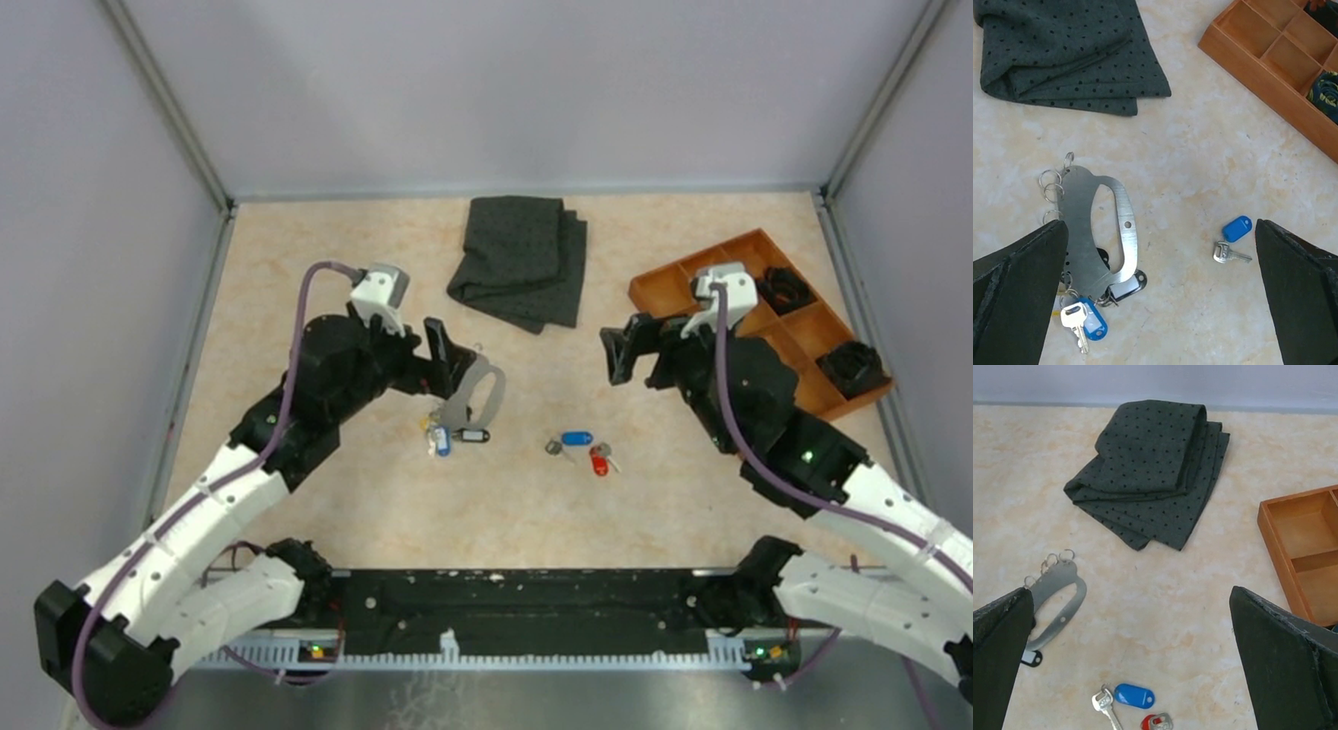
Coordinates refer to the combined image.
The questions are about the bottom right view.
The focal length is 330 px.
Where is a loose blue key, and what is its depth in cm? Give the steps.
Pixel: (1133, 696)
Endpoints: (1114, 690), (1155, 701)
Apparent size = sqrt((1155 - 1114)^2 + (701 - 690)^2) = 42 px
Actual size: about 4.9 cm
Distance from the camera = focal length * actual size / apparent size = 330 * 4.9 / 42 = 38.5 cm
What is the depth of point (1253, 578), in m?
0.43
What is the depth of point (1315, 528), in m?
0.44
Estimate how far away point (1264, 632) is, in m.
0.11
